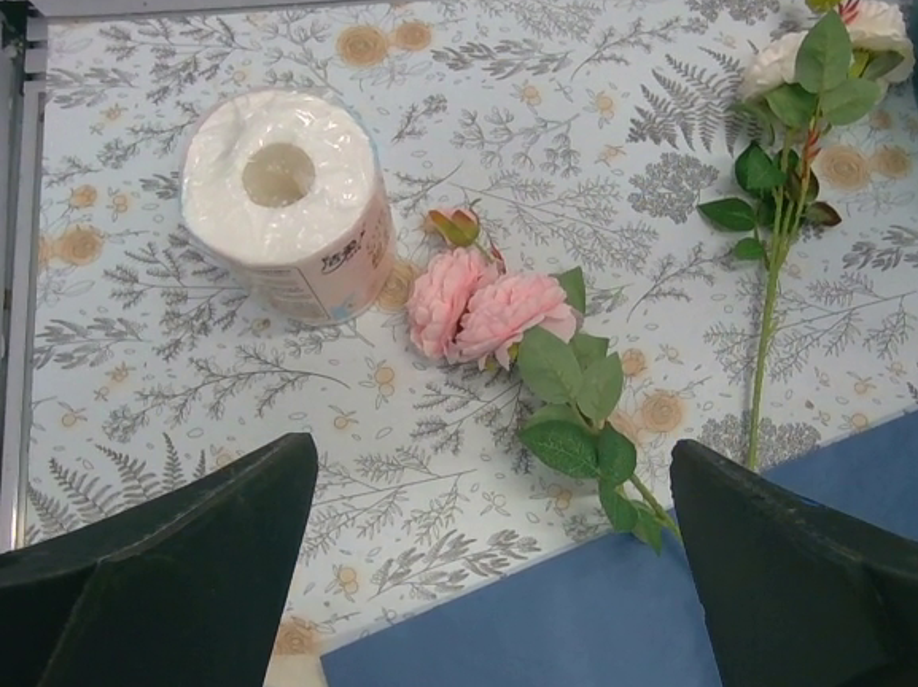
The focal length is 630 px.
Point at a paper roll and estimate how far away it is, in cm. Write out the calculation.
Location: (283, 199)
Edge pixels: (234, 271), (361, 126)
Size in the image = sqrt((361 - 234)**2 + (271 - 126)**2) = 193 px
Actual size ~ 10.6 cm
Distance = focal length * actual size / size in the image = 630 * 10.6 / 193 = 34.6 cm
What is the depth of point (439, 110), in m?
0.474
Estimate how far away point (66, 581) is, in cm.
6.4
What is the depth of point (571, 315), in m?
0.378
